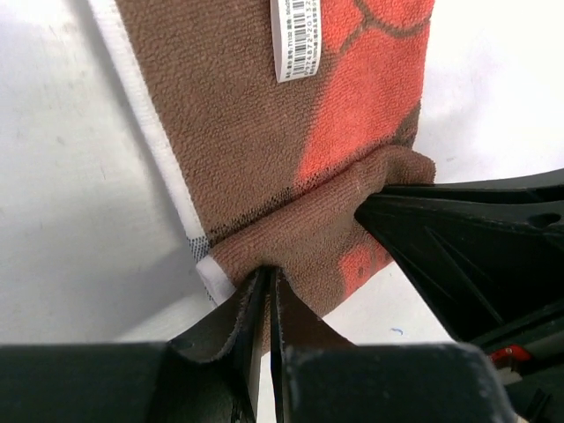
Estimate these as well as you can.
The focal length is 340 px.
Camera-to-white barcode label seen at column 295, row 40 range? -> 11.7 cm
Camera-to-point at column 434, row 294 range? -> 15.9 cm
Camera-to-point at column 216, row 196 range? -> 12.7 cm
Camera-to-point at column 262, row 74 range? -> 12.3 cm
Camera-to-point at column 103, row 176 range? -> 11.0 cm
